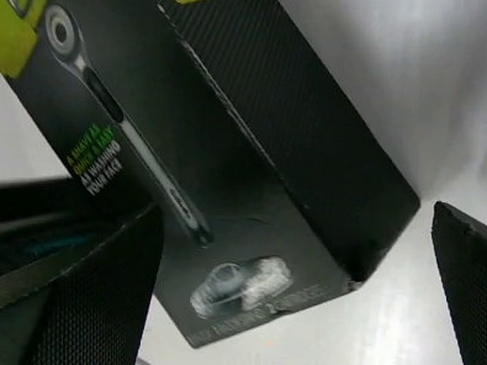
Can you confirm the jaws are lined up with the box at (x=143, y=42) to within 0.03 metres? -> nope
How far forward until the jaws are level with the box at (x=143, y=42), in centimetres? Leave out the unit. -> 3.8
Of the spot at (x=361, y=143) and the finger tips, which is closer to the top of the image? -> the spot at (x=361, y=143)
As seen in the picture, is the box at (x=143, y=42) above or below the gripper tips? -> above
